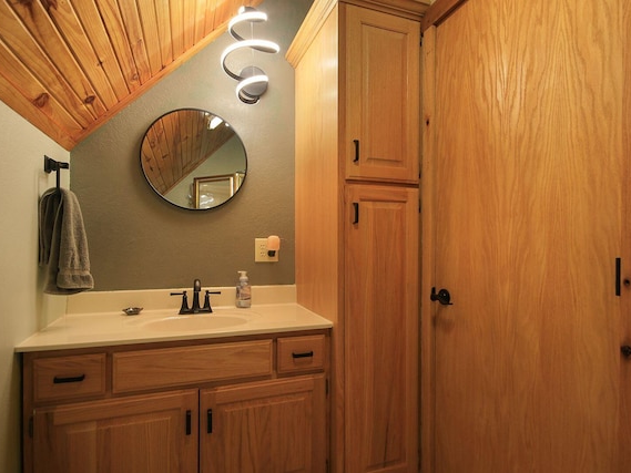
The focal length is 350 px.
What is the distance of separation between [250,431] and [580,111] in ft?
5.01

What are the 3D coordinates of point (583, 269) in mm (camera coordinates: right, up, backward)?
(704, -87, -904)

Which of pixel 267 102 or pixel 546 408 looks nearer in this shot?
pixel 546 408

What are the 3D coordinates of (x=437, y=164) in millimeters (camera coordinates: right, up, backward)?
(511, 302, -1454)

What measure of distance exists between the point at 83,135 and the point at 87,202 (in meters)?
0.31

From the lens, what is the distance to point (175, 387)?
1.31m

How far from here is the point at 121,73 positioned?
1.50 m

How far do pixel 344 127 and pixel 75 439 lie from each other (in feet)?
4.88

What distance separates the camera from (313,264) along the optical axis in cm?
171

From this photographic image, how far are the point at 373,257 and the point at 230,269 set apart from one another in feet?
2.73

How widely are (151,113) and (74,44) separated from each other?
26.6 inches

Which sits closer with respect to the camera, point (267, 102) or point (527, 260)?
point (527, 260)

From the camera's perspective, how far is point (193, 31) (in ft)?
5.57

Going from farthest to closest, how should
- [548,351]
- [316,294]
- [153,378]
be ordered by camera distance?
1. [316,294]
2. [153,378]
3. [548,351]

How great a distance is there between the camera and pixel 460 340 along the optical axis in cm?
133

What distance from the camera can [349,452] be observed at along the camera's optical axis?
4.66 ft

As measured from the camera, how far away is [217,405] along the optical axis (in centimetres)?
135

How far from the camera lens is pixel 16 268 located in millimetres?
1170

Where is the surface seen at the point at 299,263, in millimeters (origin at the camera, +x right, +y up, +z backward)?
(-84, -145, -1916)

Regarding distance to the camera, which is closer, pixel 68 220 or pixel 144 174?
pixel 68 220

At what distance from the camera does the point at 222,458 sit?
135 cm

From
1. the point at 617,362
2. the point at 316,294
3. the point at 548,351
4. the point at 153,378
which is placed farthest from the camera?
the point at 316,294

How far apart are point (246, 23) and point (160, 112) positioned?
2.24 ft
